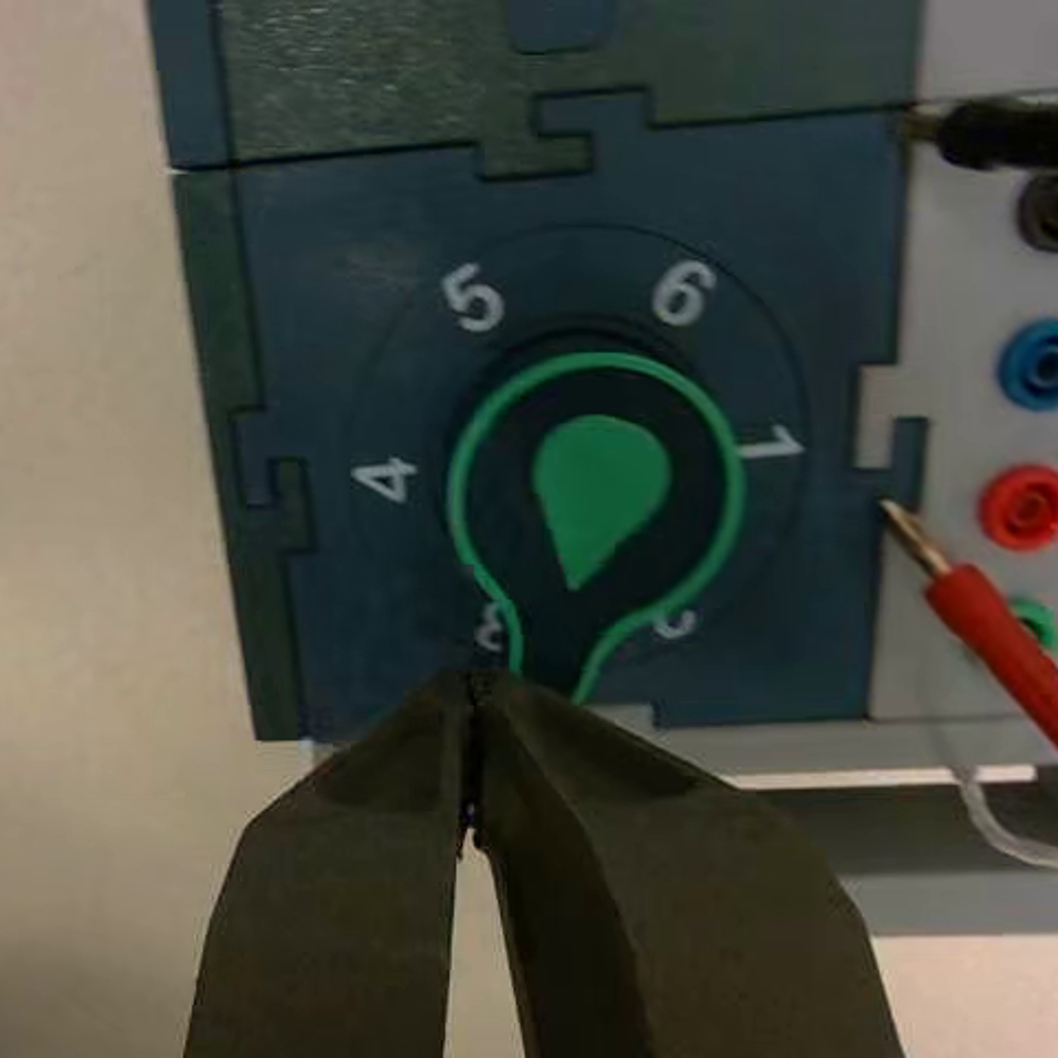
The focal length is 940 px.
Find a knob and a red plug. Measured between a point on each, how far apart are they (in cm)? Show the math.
Knob: at (598, 521), depth ≈ 13.3 cm
Red plug: at (986, 605), depth ≈ 13.4 cm
Gap in the image plane ≈ 5.8 cm
Depth gap = 13.4 − 13.3 = 0.1 cm
Total distance = √(gap in the image plane² + depth gap²) = √(5.8² + 0.1²) = 5.8 cm
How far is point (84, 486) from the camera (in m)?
0.25
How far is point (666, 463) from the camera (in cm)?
13.0
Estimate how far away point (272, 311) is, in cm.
14.7
